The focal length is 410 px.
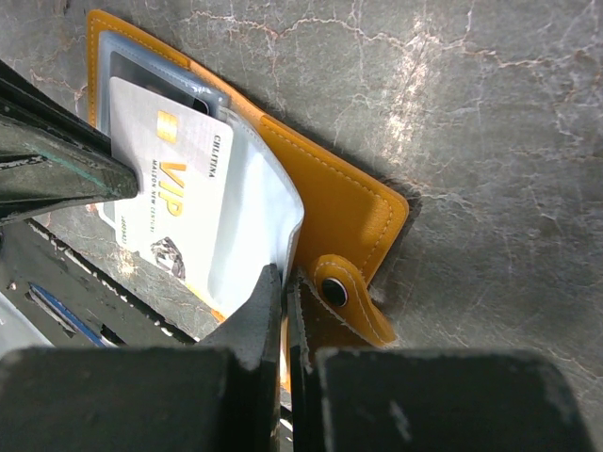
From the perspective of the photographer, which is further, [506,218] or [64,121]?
[64,121]

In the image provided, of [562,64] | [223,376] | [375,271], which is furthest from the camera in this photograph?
[375,271]

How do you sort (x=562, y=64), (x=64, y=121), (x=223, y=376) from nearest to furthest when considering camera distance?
1. (x=223, y=376)
2. (x=562, y=64)
3. (x=64, y=121)

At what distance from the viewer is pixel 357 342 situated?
8.2 cm

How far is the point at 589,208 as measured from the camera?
0.098 meters

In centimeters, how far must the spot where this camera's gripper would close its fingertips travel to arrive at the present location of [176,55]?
9.4

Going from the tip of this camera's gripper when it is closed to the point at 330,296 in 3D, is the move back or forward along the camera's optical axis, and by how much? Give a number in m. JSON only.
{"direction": "back", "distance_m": 0.021}

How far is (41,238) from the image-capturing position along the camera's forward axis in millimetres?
301

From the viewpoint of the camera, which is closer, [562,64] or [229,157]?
[562,64]

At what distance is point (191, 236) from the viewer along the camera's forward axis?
0.171 metres

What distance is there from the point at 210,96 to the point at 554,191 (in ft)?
0.368

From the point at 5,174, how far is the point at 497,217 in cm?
17.2

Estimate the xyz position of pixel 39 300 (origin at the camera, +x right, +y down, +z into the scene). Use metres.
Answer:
(-0.218, 0.062, 0.330)

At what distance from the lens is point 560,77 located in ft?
0.305

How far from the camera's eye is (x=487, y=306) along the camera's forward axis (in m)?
0.119

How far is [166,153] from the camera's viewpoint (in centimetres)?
15.8

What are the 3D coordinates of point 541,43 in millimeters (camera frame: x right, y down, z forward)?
(54, -41, 93)

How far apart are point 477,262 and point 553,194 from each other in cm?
2.7

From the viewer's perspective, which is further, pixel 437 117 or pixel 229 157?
pixel 229 157

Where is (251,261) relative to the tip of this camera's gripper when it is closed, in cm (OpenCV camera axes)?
(-1.4, -0.4, 0.6)

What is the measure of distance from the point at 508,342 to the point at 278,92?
10.6 cm

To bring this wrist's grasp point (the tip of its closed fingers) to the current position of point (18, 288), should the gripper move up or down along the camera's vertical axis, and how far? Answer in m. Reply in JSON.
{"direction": "down", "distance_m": 0.039}

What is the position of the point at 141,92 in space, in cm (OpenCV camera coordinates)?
(-6.1, -5.1, 15.3)

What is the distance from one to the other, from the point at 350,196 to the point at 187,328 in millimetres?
136

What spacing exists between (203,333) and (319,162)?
12.5 cm

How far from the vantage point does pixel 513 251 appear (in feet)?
0.363

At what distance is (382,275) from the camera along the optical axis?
0.137 m
